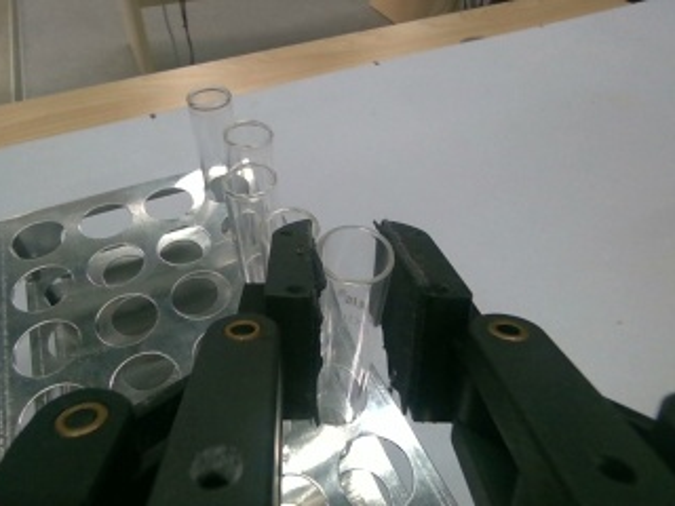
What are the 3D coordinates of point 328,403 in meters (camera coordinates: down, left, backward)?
(0.036, 0.002, -0.108)

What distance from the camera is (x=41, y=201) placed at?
0.268 m

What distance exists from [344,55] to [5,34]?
220.1cm

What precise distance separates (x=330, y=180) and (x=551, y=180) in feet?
0.488

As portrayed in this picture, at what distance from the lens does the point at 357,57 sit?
18.16 inches

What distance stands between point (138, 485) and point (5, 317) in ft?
0.351

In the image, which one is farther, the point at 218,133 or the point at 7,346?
the point at 218,133

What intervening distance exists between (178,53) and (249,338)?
68.83 inches

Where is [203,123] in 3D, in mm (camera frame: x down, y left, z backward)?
(-43, 45, -150)

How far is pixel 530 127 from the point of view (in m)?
0.359

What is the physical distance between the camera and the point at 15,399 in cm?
11.7

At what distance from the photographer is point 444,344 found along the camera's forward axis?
0.083 meters

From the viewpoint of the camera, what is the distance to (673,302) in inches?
10.09

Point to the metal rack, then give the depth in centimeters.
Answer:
(79,317), 13.5 centimeters

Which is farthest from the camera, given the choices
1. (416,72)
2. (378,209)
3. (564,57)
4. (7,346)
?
(564,57)

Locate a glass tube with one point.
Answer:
[355,300]

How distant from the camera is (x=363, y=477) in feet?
0.376

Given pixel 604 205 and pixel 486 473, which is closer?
pixel 486 473

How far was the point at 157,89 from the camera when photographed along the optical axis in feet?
1.315
